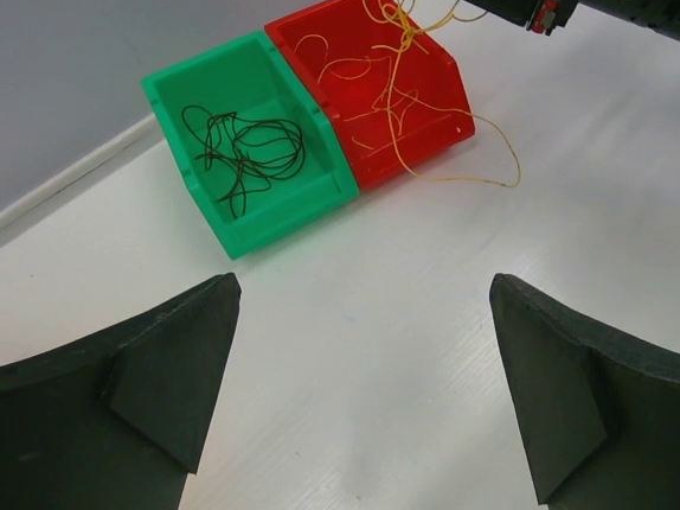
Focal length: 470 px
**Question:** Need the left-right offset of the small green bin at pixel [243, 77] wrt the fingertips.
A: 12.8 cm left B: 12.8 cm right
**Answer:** A

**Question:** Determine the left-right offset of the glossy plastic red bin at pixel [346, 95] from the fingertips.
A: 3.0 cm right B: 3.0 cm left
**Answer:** B

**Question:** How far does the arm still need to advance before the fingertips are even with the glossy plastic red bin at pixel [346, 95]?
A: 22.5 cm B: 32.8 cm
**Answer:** B

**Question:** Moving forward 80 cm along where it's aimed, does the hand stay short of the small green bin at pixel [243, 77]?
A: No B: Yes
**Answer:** A

